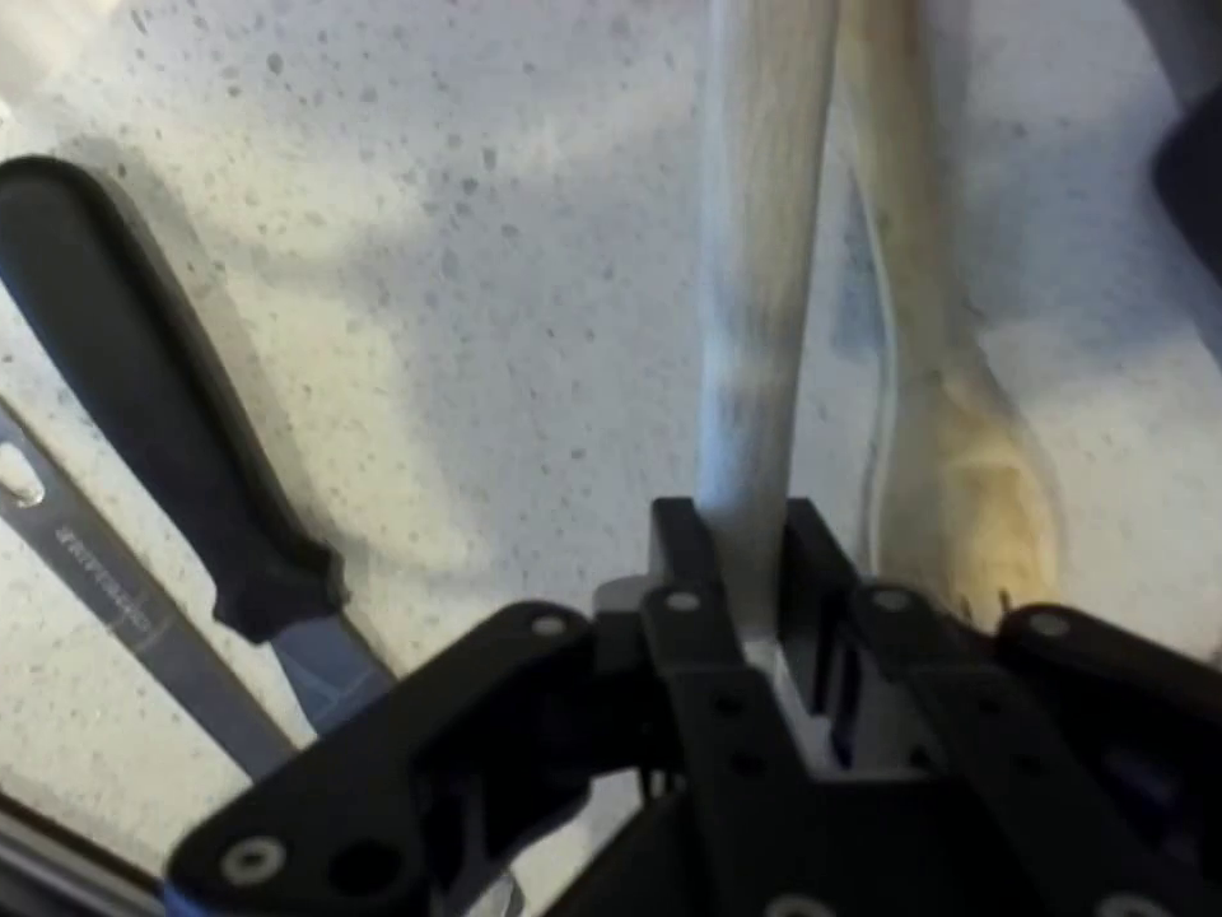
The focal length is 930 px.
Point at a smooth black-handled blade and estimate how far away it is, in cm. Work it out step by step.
Location: (157, 389)
Edges: (130, 468), (235, 400)
Size in pixels = sqrt((235 - 130)^2 + (468 - 400)^2) = 125 px
Real size: about 3.0 cm
Depth = focal length * real size / size in pixels = 930 * 3.0 / 125 = 22.3 cm
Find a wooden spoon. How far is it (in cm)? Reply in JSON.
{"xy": [989, 510], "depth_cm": 27.9}
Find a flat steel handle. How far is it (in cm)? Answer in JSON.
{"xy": [117, 592], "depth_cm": 25.9}
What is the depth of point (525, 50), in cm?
22.1
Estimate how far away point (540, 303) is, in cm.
24.5
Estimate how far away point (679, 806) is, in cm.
8.9
